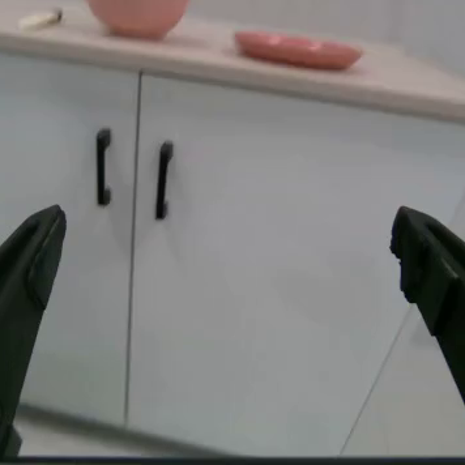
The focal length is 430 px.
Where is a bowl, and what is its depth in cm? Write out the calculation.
Pixel: (141, 16)
Endpoints: (96, 16), (182, 16)
Size in pixels = 182 - 96 = 86 px
Actual size ≈ 10.9 cm
Distance = focal length · actual size / size in pixels = 430 · 10.9 / 86 = 54.5 cm
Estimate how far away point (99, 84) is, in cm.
49.1
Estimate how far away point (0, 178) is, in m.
0.586
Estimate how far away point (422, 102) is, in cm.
43.0
